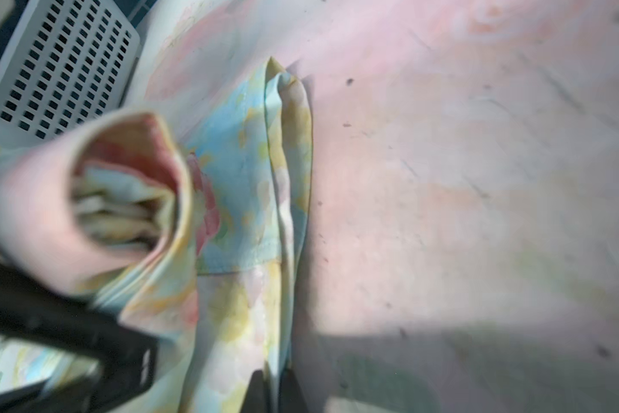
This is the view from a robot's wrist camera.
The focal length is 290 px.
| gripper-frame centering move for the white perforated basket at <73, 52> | left by 202 mm, up by 95 mm |
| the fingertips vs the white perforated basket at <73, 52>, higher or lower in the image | lower |
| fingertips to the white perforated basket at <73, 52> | 363 mm |
